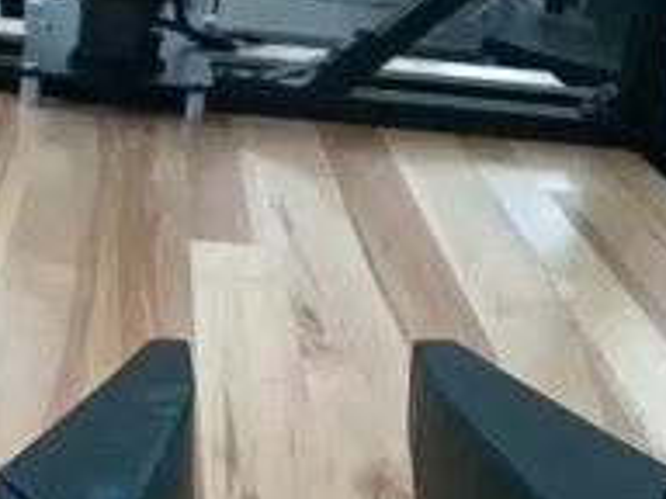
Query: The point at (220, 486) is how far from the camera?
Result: That's 0.387 meters.
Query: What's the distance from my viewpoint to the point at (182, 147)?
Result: 0.678 meters, roughly.
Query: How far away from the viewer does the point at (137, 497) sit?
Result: That's 0.072 meters.
